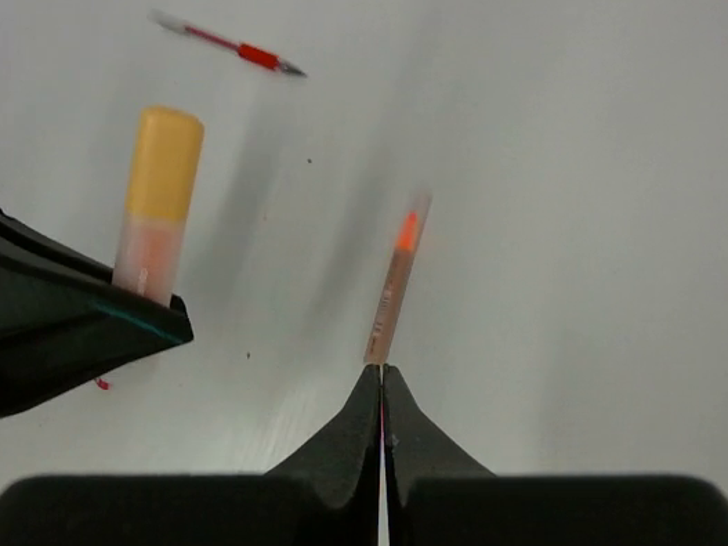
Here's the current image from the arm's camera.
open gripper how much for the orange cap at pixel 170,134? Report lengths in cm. Somewhere near 2.2 cm.
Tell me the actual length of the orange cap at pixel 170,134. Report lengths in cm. About 4.1 cm.
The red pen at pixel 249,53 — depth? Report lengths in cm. Close to 38.7 cm.
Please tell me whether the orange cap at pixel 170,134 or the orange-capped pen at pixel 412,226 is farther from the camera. My answer is the orange-capped pen.
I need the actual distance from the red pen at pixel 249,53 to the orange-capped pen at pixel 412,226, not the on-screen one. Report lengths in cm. Roughly 17.8 cm in a straight line.
